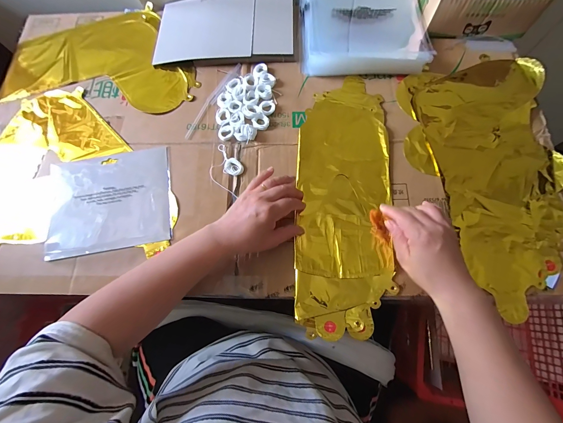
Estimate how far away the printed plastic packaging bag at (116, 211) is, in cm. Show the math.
Opposite edges: (48, 228), (172, 228)
Real span ≈ 20.0 cm
Span in the image = 172 - 48 = 124 px
Focal length ≈ 260 px
Depth = focal length × real span / span in the image = 260 × 20.0 / 124 = 41.9 cm
